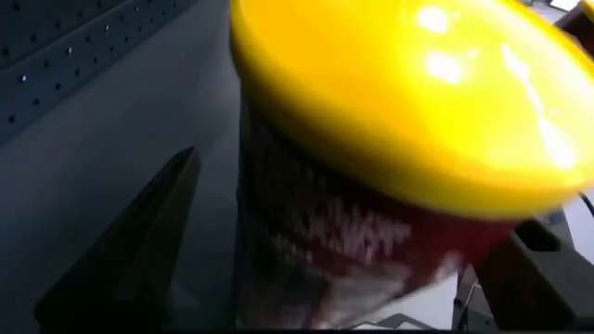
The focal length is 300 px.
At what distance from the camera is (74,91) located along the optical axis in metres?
0.312

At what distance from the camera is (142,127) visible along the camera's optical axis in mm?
297

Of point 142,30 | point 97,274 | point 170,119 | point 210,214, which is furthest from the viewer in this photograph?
point 142,30

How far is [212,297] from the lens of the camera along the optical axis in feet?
0.700

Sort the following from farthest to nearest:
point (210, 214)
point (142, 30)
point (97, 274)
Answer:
point (142, 30) → point (210, 214) → point (97, 274)

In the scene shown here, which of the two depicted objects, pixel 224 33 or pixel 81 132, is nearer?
pixel 81 132

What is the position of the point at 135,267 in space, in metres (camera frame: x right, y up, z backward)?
(-0.039, -0.023, -0.073)

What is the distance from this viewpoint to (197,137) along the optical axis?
0.978 feet

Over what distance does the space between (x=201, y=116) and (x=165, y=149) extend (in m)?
0.055

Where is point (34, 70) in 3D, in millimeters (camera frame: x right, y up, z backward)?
(-231, 89, -265)

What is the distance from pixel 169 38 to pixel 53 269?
307 millimetres

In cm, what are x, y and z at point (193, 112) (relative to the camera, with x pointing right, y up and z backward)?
(-10.9, 6.2, -32.0)

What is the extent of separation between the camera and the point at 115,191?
0.250 m

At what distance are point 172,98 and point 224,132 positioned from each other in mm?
75

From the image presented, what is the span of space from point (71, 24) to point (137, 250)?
31.0cm

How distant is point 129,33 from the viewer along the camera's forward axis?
0.357 metres

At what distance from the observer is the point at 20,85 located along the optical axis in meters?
0.258

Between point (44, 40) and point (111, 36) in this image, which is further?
point (111, 36)

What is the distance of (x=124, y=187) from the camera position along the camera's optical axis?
0.254 meters

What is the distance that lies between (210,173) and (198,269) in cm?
8.7

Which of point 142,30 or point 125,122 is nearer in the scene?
point 125,122

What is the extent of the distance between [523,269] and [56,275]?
0.863 ft

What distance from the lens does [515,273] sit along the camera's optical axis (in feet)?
0.265
